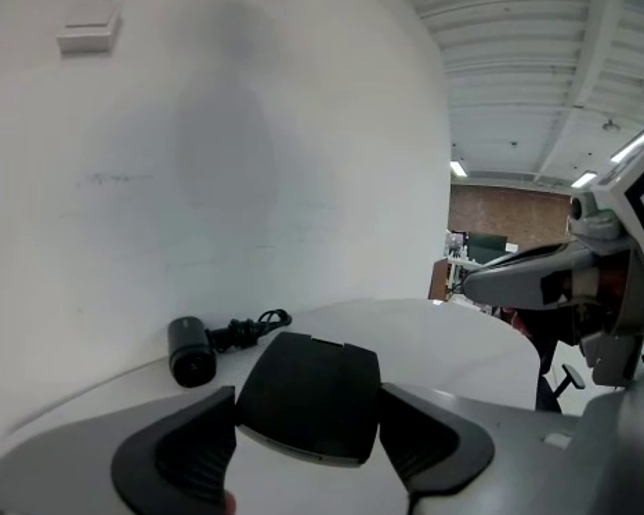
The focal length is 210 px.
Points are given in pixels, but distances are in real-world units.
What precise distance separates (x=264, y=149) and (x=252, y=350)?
0.397 metres

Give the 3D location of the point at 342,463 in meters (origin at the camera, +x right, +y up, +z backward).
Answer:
(0.012, -0.098, -0.071)

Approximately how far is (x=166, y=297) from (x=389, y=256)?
0.784 meters

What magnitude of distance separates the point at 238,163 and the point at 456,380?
545mm

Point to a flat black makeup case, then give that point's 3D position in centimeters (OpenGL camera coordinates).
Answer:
[308, 396], at (-0.6, -7.3, -9.3)

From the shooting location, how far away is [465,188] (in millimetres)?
5011

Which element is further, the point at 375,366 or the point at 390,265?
the point at 390,265

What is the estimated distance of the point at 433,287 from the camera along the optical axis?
4.831 feet

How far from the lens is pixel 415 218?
1012 millimetres

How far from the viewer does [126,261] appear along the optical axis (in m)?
0.247

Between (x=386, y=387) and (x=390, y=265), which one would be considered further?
(x=390, y=265)

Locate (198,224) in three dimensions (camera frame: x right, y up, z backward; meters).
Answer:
(-0.213, 0.063, -0.328)

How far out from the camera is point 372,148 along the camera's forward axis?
26.36 inches

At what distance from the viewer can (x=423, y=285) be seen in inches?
51.02

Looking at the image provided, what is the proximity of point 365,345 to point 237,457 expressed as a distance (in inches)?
11.54

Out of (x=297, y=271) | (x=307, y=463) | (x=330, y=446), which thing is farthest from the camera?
(x=297, y=271)

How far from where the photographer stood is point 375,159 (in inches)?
27.09

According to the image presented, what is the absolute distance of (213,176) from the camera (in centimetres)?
33.7
